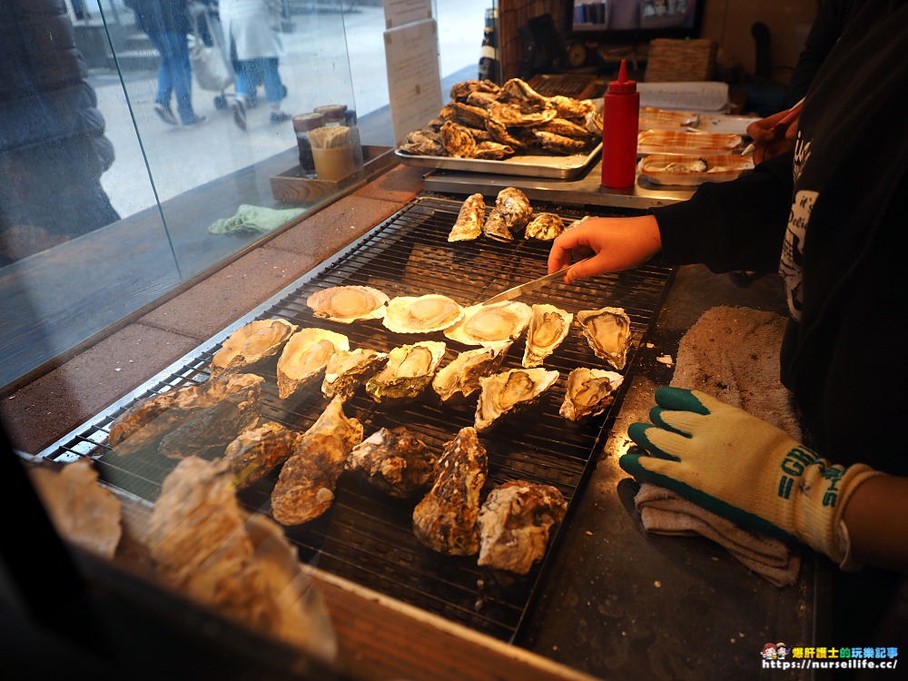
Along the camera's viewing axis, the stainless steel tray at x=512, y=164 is 126 centimeters out.
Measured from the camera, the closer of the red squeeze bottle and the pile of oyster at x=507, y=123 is the red squeeze bottle.
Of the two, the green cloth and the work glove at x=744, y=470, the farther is the green cloth.
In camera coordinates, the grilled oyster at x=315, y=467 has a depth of 73 centimeters.
